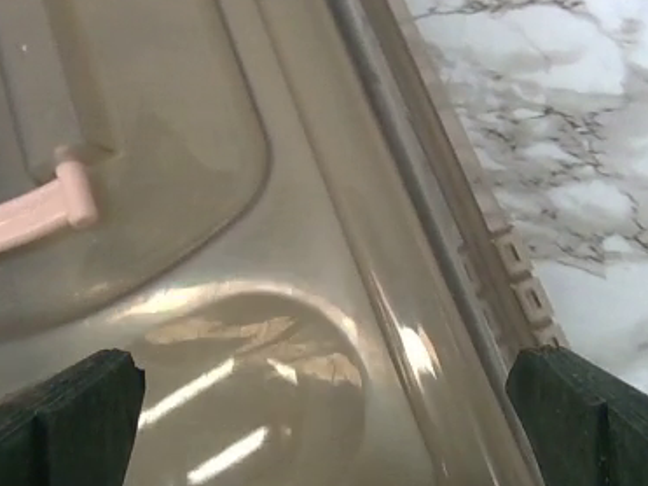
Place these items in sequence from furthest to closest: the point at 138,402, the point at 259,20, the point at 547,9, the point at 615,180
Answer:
the point at 547,9 > the point at 615,180 > the point at 259,20 > the point at 138,402

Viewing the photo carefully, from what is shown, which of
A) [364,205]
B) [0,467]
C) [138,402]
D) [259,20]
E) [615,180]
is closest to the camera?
[0,467]

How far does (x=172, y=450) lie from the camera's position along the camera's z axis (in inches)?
7.04

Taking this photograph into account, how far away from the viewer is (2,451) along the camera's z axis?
0.308 feet

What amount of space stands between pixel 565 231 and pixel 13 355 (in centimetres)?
28.1

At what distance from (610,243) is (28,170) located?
0.937ft

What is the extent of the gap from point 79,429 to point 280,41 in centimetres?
12.2

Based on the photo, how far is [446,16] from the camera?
415 millimetres

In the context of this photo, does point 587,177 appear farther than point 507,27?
No

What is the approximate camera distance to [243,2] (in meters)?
0.204

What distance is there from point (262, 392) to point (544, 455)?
7.4 centimetres

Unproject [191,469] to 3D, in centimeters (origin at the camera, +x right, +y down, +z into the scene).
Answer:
(-3.4, 5.9, 17.7)

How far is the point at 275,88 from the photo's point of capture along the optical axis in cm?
19.4

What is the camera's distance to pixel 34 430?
103 millimetres

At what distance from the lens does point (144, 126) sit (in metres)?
0.206

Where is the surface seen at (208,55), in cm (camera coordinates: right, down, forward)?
(-3.3, -5.5, 20.4)

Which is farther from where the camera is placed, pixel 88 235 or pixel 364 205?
pixel 88 235

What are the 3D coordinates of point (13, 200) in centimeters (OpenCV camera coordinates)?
(-9.5, -1.3, 21.6)

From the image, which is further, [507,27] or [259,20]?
[507,27]

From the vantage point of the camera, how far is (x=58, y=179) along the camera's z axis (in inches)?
8.30

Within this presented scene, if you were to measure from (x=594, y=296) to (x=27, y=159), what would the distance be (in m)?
0.280

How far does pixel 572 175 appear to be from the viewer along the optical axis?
374 mm

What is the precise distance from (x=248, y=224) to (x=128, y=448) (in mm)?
66
